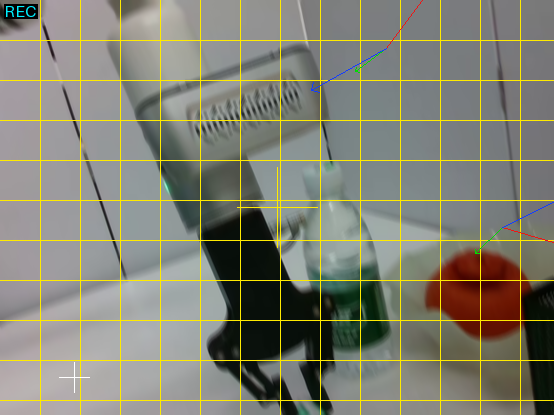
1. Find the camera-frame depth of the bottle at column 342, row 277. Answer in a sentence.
The camera is 41.9 cm from the bottle at column 342, row 277.
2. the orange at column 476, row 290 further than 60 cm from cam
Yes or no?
no
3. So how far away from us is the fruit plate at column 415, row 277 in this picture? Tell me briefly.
Estimated at 51.2 cm.
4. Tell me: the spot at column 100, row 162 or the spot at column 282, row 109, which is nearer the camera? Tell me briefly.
Should be the spot at column 282, row 109.
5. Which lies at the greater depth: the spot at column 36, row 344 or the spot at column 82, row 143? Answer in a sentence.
The spot at column 82, row 143 is further.
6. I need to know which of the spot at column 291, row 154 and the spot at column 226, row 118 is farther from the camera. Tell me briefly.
Farther: the spot at column 291, row 154
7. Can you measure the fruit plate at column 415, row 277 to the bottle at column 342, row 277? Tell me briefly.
Just about 12.5 cm.
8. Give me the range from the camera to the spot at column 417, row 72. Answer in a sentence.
I'd estimate 68.7 cm.
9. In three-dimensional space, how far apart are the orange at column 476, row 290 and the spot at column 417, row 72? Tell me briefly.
Somewhere around 34.6 cm.
